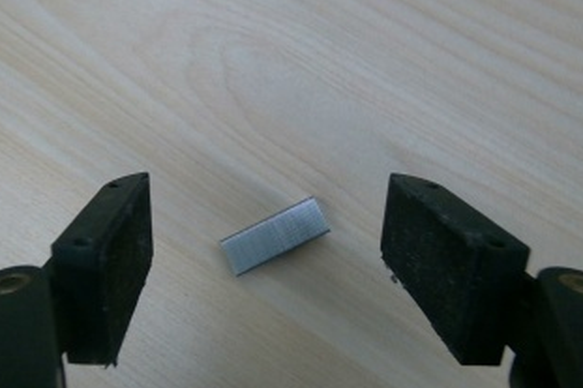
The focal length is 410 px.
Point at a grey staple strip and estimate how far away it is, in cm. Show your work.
Location: (297, 225)
Edge pixels: (229, 258), (322, 213)
Size in the image = sqrt((322 - 229)**2 + (258 - 213)**2) = 103 px
True size ~ 3.3 cm
Depth = focal length * true size / size in the image = 410 * 3.3 / 103 = 13.1 cm
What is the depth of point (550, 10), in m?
0.148
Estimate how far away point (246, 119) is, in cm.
14.9
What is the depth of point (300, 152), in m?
0.146
